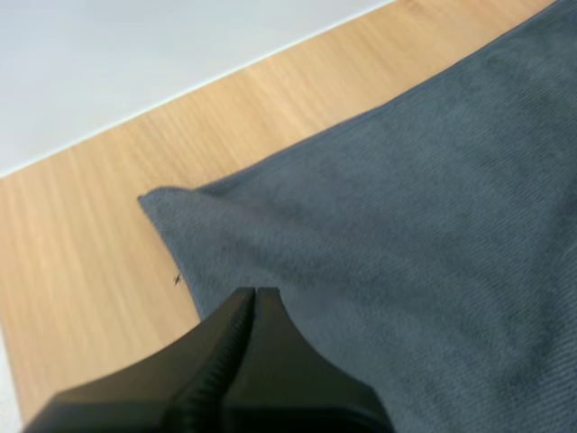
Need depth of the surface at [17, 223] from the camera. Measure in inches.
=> around 8.3 in
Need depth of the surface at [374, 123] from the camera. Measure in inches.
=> around 8.7 in
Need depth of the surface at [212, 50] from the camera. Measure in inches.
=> around 8.7 in
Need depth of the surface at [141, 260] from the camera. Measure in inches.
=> around 7.9 in
